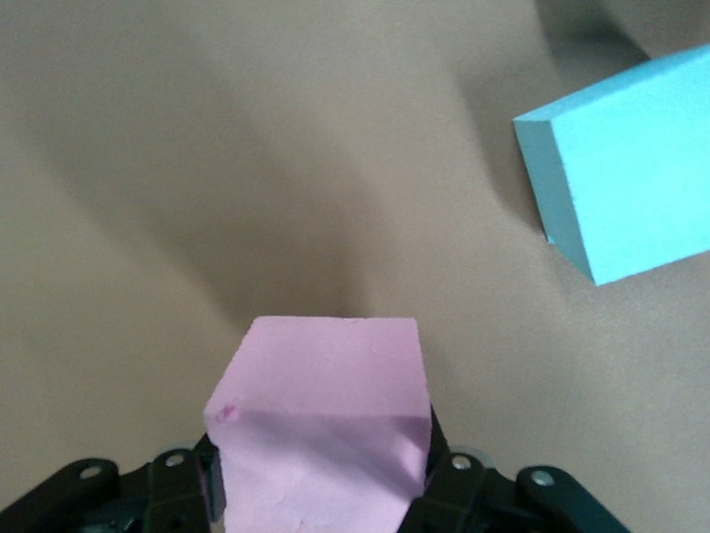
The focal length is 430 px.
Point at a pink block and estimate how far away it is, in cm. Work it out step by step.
Location: (318, 415)
Endpoints: (206, 424), (430, 424)
Size in pixels = 430 − 206 = 224 px
True size ≈ 6.2 cm
Depth = focal length × true size / size in pixels = 430 × 6.2 / 224 = 11.9 cm
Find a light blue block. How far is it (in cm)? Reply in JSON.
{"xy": [617, 152], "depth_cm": 13.5}
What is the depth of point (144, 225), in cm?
22.7
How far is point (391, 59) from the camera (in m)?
0.187
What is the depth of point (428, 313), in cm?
22.3
